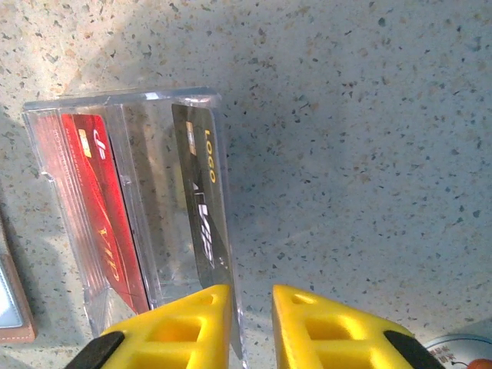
<question>Which way, rightward or leftward in the camera's view, must the can seen at (458, 351) be slid to knock into the red credit card seen at (89, 146)?</question>
<answer>Leftward</answer>
<question>Would the red credit card seen at (89, 146) be left of centre in a horizontally flipped copy of this image?</question>
<answer>No</answer>
<question>If you ran a tape measure from the lens to each object, which of the red credit card seen at (89, 146) or the can seen at (458, 351) would give the smaller reading?</question>
<answer>The red credit card</answer>
<question>To measure how far the can seen at (458, 351) is from the gripper, holding the tape's zero end at the can seen at (458, 351), which way would the tape run as seen from the camera, left or right?</question>
<answer>Left</answer>
<question>Under the rule 'ignore the red credit card seen at (89, 146) unless it is the farther of it and the can seen at (458, 351) from the lens', is the red credit card seen at (89, 146) ignored?</question>
<answer>Yes</answer>
